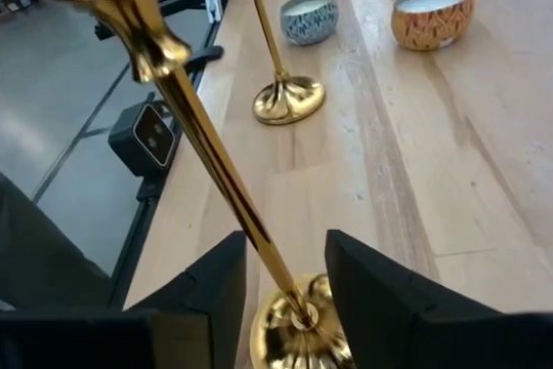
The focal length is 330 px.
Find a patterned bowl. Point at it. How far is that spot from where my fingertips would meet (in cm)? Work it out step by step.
Where the fingertips would meet: pixel (285, 242), depth ≈ 10.9 cm
Patterned bowl: pixel (307, 26), depth ≈ 33.8 cm
Forward = object depth - fingertip depth = 33.8 - 10.9 = 22.9 cm
Right of the fingertips ≈ 4.5 cm
Down from the fingertips ≈ -18.2 cm
Straight-line distance = sqrt(forward^2 + right^2 + down^2) = sqrt(22.9^2 + 4.5^2 + (-18.2)^2) = 29.6 cm
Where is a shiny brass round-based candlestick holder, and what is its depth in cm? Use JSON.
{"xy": [298, 341], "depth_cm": 15.6}
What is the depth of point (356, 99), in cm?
27.2
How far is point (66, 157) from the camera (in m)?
2.167
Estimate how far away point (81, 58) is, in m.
3.507
